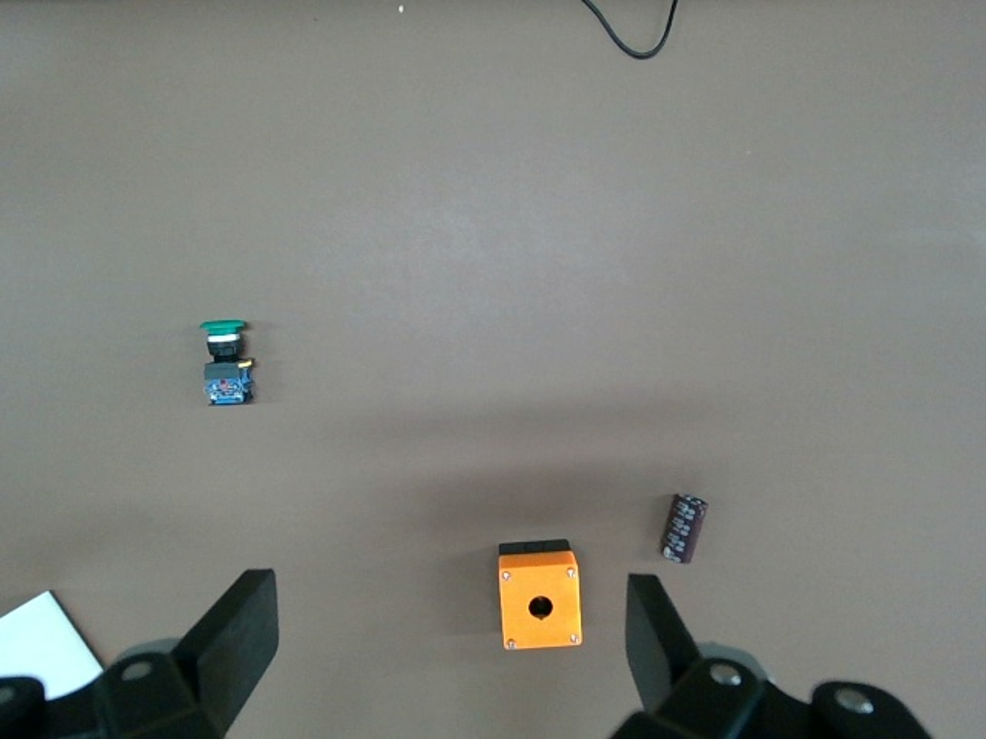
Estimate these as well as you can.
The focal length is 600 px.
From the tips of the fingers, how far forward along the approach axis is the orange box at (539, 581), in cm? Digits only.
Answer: 36.0
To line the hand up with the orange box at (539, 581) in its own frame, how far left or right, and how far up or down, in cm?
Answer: 5.3 right and 17.4 down
